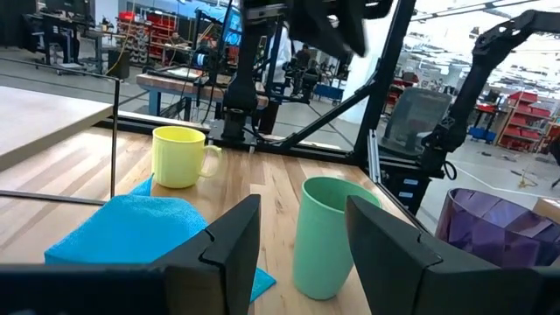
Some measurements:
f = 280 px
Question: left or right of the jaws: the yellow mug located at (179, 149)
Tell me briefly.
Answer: From what I can see, left.

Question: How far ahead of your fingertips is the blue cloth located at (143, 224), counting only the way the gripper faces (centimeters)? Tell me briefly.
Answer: About 16.3 cm, forward only.

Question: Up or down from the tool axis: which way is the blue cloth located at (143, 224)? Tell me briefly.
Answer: It's down.

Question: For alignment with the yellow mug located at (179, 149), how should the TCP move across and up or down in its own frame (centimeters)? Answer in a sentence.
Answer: Move the gripper 17.6 cm to the left and 8.4 cm down.

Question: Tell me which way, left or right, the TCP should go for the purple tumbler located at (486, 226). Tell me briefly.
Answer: Easy: right.

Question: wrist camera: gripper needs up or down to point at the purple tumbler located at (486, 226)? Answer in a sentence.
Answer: Shift down, then it points at the purple tumbler located at (486, 226).

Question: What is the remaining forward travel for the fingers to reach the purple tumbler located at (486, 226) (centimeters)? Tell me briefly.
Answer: The purple tumbler located at (486, 226): 9.5 cm.

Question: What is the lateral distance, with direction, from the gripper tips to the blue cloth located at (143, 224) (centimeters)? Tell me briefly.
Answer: From here, 15.9 cm to the left.

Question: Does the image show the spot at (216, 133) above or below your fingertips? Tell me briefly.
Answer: The spot at (216, 133) appears above the fingertips in the image.

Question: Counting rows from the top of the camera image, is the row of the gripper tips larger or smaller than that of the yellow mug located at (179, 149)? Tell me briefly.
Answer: The row number is larger for the gripper tips.

